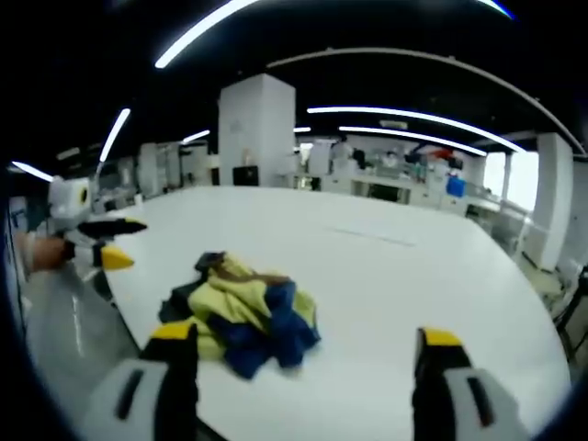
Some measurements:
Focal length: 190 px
**What depth does the camera see the spot at (387, 214) at?**
0.80 meters

**Where along the depth axis is the spot at (233, 191), counting from the camera?**
1.32 meters

**Could you estimate how far the spot at (457, 279) is from the camera?**
0.33 meters

**Which sits further from the lens, the spot at (149, 242) or the spot at (270, 166)?**
The spot at (270, 166)

**The spot at (399, 166) or the spot at (382, 111), which one's closer?**
The spot at (382, 111)

